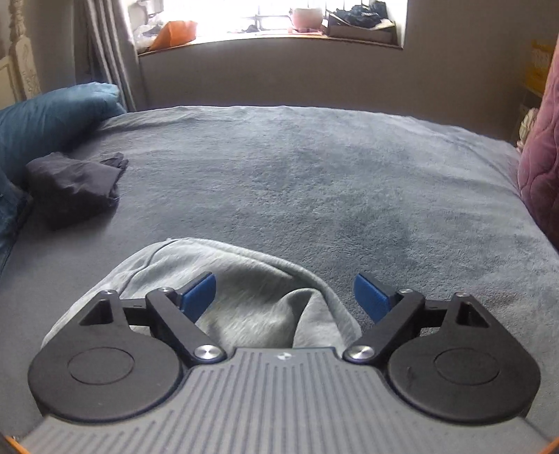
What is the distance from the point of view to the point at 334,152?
419 millimetres

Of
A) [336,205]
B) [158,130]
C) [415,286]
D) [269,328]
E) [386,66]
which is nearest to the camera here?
[269,328]

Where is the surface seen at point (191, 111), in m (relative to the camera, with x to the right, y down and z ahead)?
(-0.242, -0.283, 0.604)

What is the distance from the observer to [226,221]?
0.308 m

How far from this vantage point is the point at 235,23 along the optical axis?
1554 mm

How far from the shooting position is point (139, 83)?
1.190 m

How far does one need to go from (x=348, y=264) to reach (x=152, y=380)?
235mm

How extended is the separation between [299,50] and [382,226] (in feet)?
3.732

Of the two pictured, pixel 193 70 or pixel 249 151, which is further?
pixel 193 70

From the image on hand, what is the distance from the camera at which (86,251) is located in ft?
0.891

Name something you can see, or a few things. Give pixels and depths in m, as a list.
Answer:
- grey bed cover (314, 182): 0.361 m

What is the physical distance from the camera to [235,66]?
1151 millimetres

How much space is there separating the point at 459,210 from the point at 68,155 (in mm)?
843

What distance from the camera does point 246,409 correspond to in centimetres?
4.1

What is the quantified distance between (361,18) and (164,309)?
5.159 feet

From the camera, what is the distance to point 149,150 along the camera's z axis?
18.16 inches

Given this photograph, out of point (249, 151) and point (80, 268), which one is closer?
point (80, 268)

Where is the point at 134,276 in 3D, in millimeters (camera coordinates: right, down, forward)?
(-98, 35, 147)
